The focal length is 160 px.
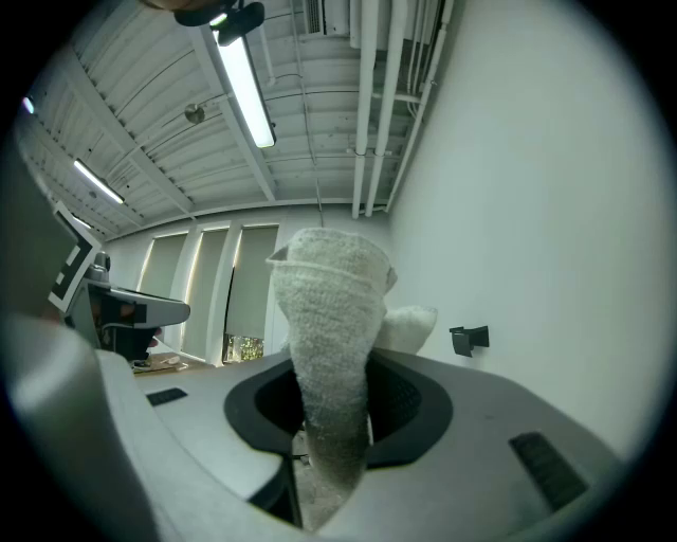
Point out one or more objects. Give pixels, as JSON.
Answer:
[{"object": "cloth", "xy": [329, 308]}]

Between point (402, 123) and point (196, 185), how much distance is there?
10.104 ft

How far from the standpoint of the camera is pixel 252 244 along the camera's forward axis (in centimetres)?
241.5

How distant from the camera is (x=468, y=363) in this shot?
651 millimetres

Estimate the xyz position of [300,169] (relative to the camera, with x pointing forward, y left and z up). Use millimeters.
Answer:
(1954, 484, 1256)

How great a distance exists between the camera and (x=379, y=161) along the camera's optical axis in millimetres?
1402

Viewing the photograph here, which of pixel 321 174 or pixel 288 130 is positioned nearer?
pixel 288 130

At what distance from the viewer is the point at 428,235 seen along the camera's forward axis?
1.181 m

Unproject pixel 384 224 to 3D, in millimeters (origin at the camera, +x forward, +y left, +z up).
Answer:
(2231, -695, 549)

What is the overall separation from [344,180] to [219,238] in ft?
7.542

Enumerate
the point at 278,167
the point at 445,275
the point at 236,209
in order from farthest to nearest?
the point at 236,209 → the point at 278,167 → the point at 445,275

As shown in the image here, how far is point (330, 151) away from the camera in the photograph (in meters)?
1.703

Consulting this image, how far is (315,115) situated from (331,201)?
1.149 metres

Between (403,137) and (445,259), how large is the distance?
149.3cm

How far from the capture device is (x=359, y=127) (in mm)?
1098

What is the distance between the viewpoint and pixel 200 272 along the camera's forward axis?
7.245 feet

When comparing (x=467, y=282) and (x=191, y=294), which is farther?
(x=191, y=294)

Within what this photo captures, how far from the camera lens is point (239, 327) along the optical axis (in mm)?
2001
